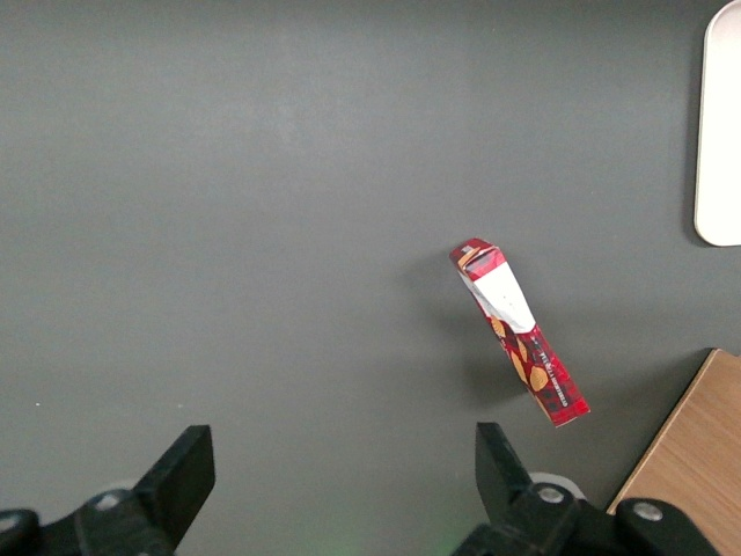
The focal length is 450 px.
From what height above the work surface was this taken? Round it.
It's 56 centimeters up.
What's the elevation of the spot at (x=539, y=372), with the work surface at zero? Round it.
It's 10 centimeters up.
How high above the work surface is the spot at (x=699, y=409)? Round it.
It's 4 centimeters up.
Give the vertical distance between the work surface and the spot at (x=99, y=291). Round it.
It's 0 centimeters up.
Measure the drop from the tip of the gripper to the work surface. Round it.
The tips are 41 centimeters up.
